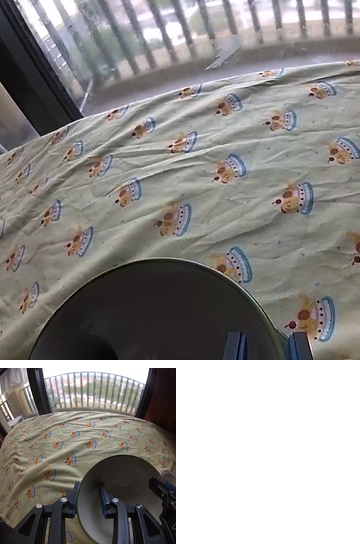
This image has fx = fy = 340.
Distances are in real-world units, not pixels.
line length the spot at pixel column 329, row 73 to the spot at pixel column 77, row 60 ... 54 centimeters
depth at the spot at pixel column 104, row 31 ... 65 centimeters
relative depth the spot at pixel column 61, row 59 wrt the spot at pixel column 329, row 73 ... 30 centimeters
